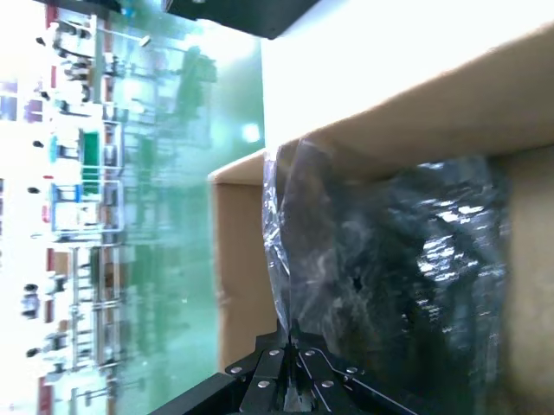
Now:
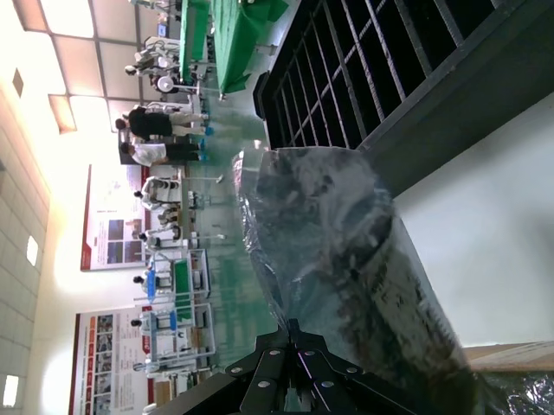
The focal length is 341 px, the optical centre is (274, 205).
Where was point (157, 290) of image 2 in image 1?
[61, 159]
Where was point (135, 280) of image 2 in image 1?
[34, 145]
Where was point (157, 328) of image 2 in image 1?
[58, 199]
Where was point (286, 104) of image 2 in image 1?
out of view
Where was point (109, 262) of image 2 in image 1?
[1, 118]
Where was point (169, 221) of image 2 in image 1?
[76, 79]
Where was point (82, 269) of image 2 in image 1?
out of view
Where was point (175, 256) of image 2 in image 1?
[85, 125]
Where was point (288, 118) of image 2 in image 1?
out of view
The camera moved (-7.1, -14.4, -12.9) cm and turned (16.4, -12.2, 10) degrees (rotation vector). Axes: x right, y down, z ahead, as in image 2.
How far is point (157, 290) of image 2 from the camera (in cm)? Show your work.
Match in image 1: (61, 159)
Lens distortion: small
Corrected for the turn = (61, 159) rotated by (-16.4, 12.2, -10) degrees = (153, 286)
Shift in x = 153 − 157 = -4 px, too small to triangulate
Estimated depth ≈ 687.3 cm
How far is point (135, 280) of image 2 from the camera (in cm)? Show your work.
Match in image 1: (34, 145)
Lens distortion: small
Corrected for the turn = (34, 145) rotated by (-16.4, 12.2, -10) degrees = (131, 277)
Shift in x = 131 − 135 = -4 px, too small to triangulate
Estimated depth ≈ 699.1 cm
